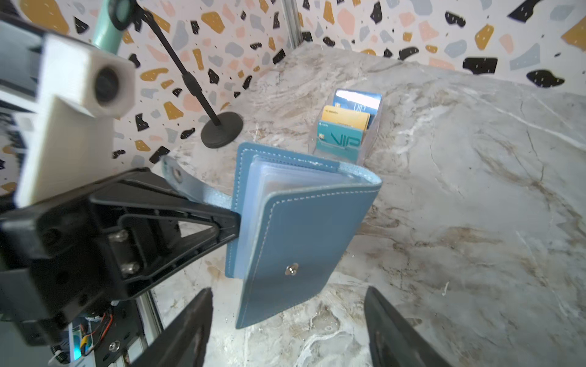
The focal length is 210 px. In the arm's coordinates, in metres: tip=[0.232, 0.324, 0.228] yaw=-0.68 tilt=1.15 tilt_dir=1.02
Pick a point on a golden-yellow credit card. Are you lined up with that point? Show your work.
Golden-yellow credit card: at (336, 115)
Spot straight below the gripper: (332, 332)
Offset right in the picture ≈ 0.056 m
Offset up in the picture ≈ 0.306 m
Picture right, in the arm's axes = (cos(yaw), sin(yaw)) = (cos(-0.68), sin(-0.68)) = (0.778, -0.629)
Picture up, in the arm's axes = (-sin(yaw), cos(yaw)) = (0.629, 0.778)
Move = offset right · picture right + offset up · picture up = 0.056 · (0.778, -0.629) + 0.306 · (0.629, 0.778) = (0.236, 0.203) m
Goal = tip + move = (0.232, 0.324) + (0.236, 0.203) = (0.468, 0.527) m
Distance to move = √(0.236² + 0.203²) = 0.311 m
Lined up (within 0.02 m)? 0.311 ≥ 0.02, so no
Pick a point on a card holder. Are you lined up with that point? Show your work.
Card holder: at (312, 202)
Spot straight below the gripper: (332, 332)
Offset right in the picture ≈ 0.018 m, after correcting for the viewing angle (in raw pixels, the point is left of the landing spot)
Offset up in the picture ≈ 0.033 m
Picture right, in the arm's axes = (cos(yaw), sin(yaw)) = (cos(-0.68), sin(-0.68)) = (0.778, -0.629)
Picture up, in the arm's axes = (-sin(yaw), cos(yaw)) = (0.629, 0.778)
Move = offset right · picture right + offset up · picture up = 0.018 · (0.778, -0.629) + 0.033 · (0.629, 0.778) = (0.035, 0.014) m
Goal = tip + move = (0.232, 0.324) + (0.035, 0.014) = (0.267, 0.338) m
Distance to move = √(0.035² + 0.014²) = 0.038 m
Lined up (within 0.02 m)? 0.038 ≥ 0.02, so no
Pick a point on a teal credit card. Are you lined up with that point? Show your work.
Teal credit card: at (338, 138)
Spot straight below the gripper: (332, 332)
Offset right in the picture ≈ 0.053 m
Offset up in the picture ≈ 0.267 m
Picture right, in the arm's axes = (cos(yaw), sin(yaw)) = (cos(-0.68), sin(-0.68)) = (0.778, -0.629)
Picture up, in the arm's axes = (-sin(yaw), cos(yaw)) = (0.629, 0.778)
Move = offset right · picture right + offset up · picture up = 0.053 · (0.778, -0.629) + 0.267 · (0.629, 0.778) = (0.209, 0.174) m
Goal = tip + move = (0.232, 0.324) + (0.209, 0.174) = (0.441, 0.498) m
Distance to move = √(0.209² + 0.174²) = 0.272 m
Lined up (within 0.02 m)? 0.272 ≥ 0.02, so no
